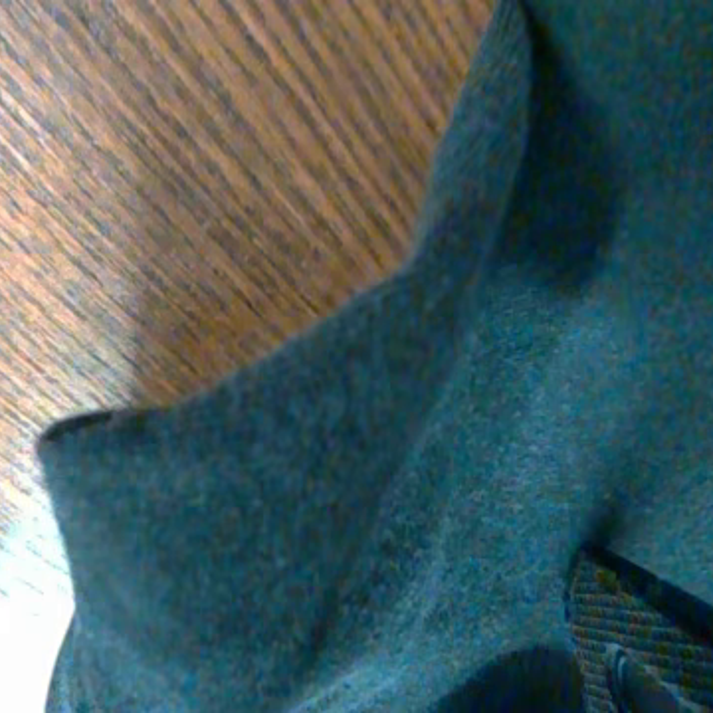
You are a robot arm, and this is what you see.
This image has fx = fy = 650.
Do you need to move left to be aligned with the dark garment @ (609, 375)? nope
